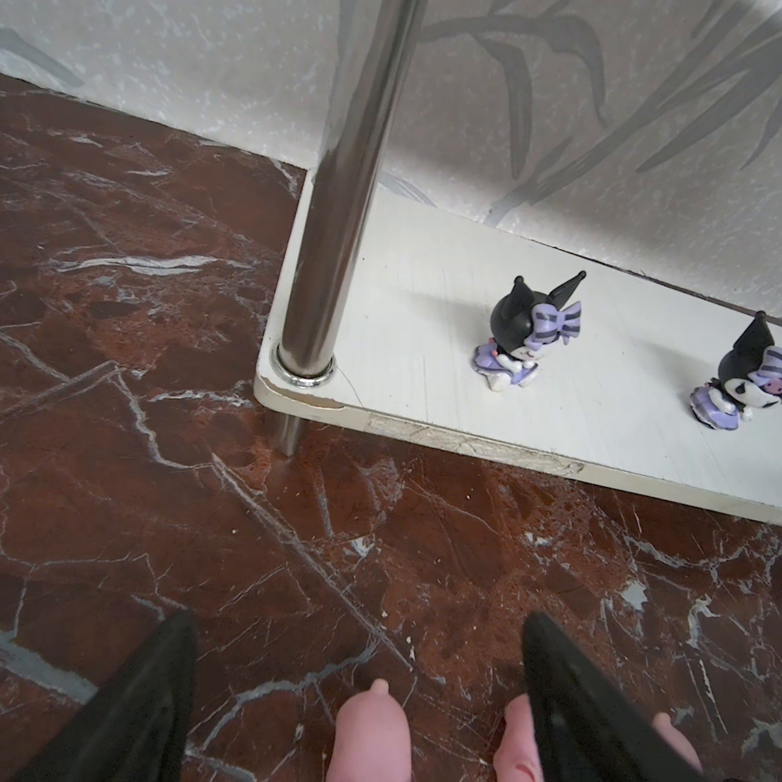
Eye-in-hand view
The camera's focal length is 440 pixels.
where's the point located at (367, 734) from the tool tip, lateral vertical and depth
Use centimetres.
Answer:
The end effector reaches the point located at (367, 734) with its fingertips after moving 0.2 centimeters right, 9.4 centimeters down and 3.2 centimeters forward.
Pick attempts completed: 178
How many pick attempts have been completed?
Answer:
178 pick attempts have been completed.
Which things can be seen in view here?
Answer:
In view are two figurines, a white shelf, a metal post, some pink rounded objects, a patterned wall, a marble-patterned surface and dark gripper fingers.
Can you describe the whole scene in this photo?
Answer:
A white shelf with a shiny metal post stands by a pale wall patterned with grey leaves, and two small black-and-purple figurines sit on it. Around the shelf is a dark reddish-brown marble-patterned surface with pale veins. Pink rounded objects and two blurry dark gripper fingers show along the bottom edge.
